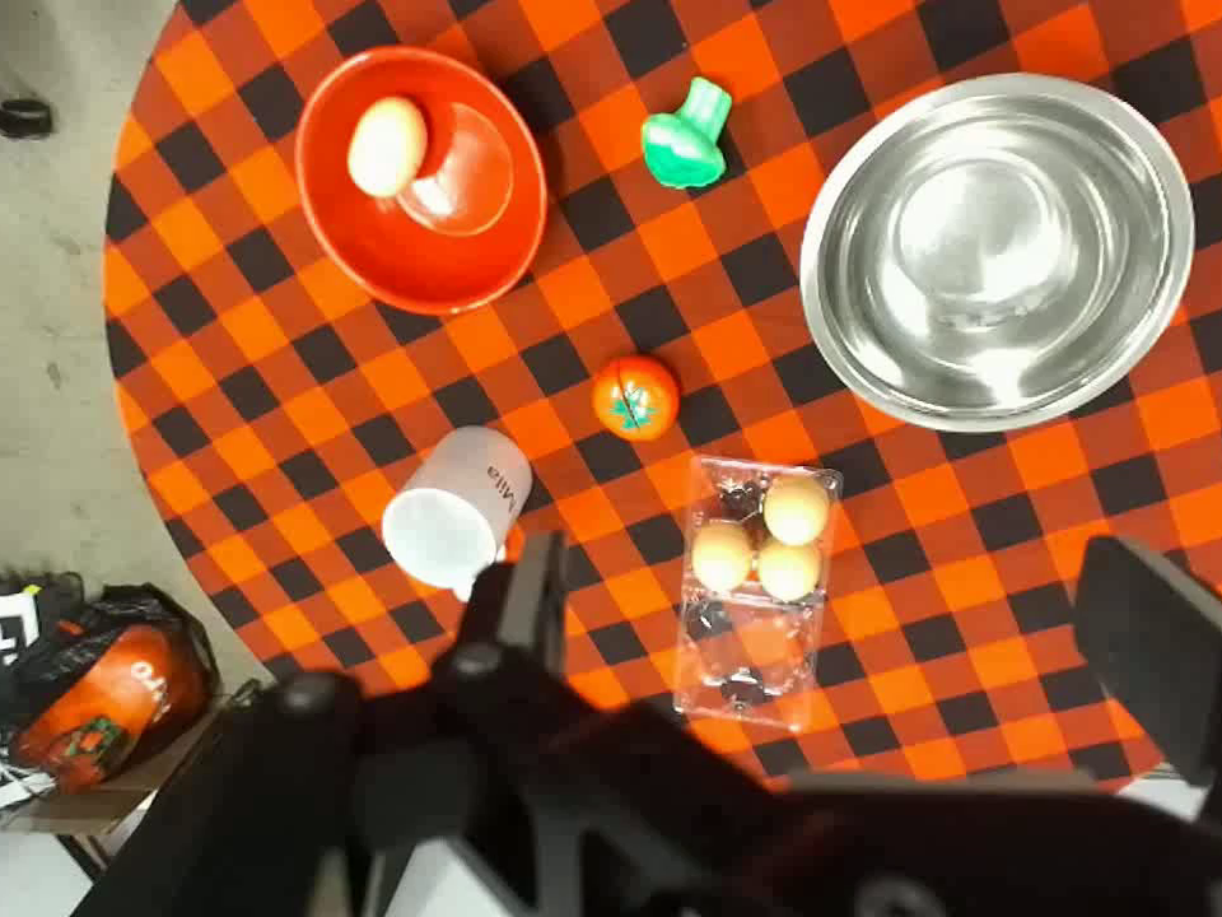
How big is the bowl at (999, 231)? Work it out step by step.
Actual size ≈ 19.9 cm
Edge pixels: (801, 252), (1192, 252)
Size in the image = 1192 − 801 = 391 px
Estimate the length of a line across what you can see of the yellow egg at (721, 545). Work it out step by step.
Actual size ≈ 4.9 cm
Edge pixels: (721, 521), (721, 591)
Size in the image = 591 − 521 = 70 px
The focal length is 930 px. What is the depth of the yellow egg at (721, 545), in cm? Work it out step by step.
Depth = focal length × actual size / size in the image = 930 × 4.9 / 70 = 65.1 cm
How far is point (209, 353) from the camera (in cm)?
72.4
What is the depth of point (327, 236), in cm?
59.6
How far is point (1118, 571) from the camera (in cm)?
14.9
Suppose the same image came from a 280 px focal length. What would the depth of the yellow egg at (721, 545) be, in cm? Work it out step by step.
Depth = focal length × actual size / size in the image = 280 × 4.9 / 70 = 19.6 cm
